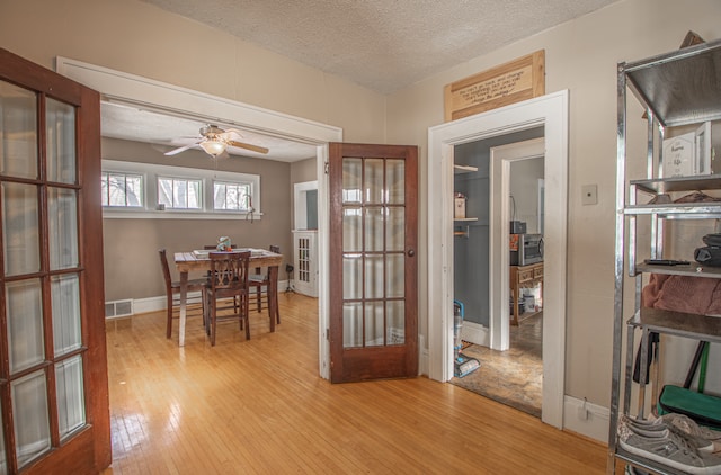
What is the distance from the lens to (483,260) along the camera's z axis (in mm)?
3639

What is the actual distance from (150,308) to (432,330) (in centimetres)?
447

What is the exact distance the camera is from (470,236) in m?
3.78

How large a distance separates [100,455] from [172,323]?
2.93m

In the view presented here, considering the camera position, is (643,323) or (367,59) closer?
(643,323)

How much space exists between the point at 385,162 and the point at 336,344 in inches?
62.6

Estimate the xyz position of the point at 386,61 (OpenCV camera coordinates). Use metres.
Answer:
(0.20, -1.35, 2.56)

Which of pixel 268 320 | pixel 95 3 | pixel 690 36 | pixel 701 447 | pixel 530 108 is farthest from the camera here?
pixel 268 320

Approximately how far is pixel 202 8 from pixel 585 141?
2.39 metres

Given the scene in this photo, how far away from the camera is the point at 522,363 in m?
3.19

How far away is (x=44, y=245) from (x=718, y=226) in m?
3.10

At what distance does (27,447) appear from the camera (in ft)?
4.65

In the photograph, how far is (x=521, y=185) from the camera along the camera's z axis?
4871 millimetres

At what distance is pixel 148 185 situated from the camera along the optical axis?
16.6 feet

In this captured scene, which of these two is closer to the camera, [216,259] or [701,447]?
[701,447]

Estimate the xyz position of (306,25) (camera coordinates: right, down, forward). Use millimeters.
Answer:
(-336, -1334, 2094)

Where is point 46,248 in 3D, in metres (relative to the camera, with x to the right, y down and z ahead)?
(-1.41, 0.05, 1.50)

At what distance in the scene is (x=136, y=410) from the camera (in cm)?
238

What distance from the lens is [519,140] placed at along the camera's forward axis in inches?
133

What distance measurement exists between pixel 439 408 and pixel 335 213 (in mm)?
1648

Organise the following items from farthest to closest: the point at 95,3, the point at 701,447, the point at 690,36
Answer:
1. the point at 95,3
2. the point at 690,36
3. the point at 701,447

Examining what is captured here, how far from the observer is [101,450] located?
1.75 meters
